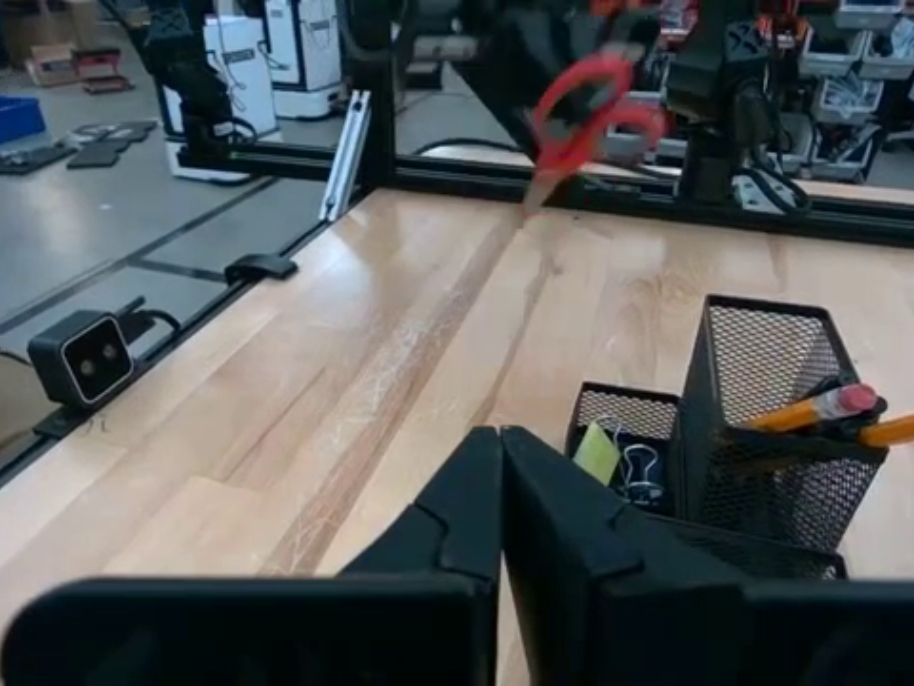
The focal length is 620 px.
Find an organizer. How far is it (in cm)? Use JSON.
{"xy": [772, 486], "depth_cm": 23.1}
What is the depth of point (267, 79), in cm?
322.4
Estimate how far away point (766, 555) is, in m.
0.24
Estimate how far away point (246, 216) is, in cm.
287.4
